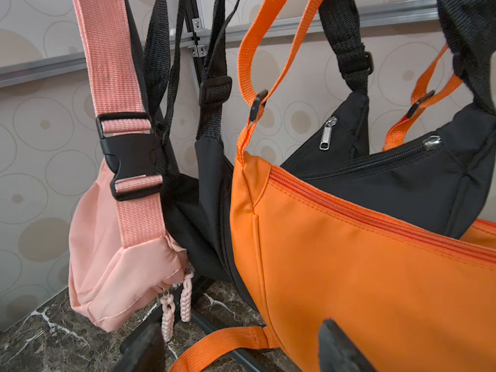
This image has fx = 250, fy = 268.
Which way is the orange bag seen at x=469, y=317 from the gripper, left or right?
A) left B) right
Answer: B
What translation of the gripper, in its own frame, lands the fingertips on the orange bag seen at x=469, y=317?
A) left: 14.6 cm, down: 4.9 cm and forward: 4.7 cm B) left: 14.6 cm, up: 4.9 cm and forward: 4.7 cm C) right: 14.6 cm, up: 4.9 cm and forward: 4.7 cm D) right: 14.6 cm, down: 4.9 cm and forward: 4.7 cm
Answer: D
